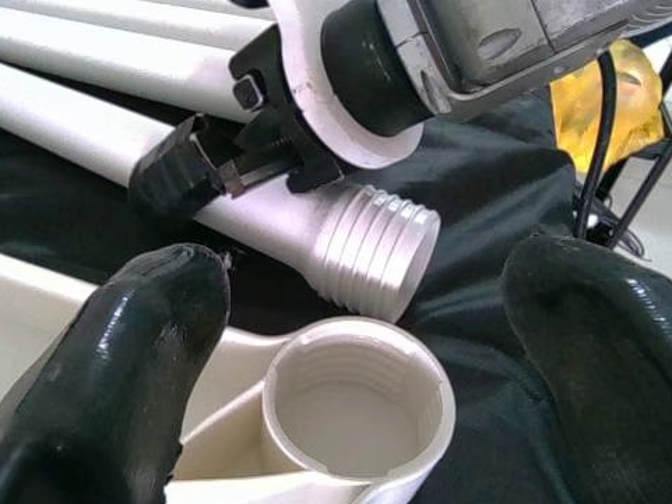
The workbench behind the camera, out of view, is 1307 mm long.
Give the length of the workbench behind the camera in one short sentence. The workbench behind the camera is 1307 mm long.
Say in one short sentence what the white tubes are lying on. The white tubes are lying on black fabric.
Work out how far the threaded socket at (349, 408) is from the camera's viewpoint. 196 millimeters
what's the real distance the spot at (437, 338) to the spot at (145, 214) 141 millimeters
I want to know how far the threaded socket at (349, 408) is from the spot at (317, 426). 13 millimeters
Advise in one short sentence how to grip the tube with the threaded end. Grip it around its smooth shaft, keeping clear of the threads so they aren't damaged.
How far into the scene is the spot at (375, 359), counting from the camera? 204 millimeters
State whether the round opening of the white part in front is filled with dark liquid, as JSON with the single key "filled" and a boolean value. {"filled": false}
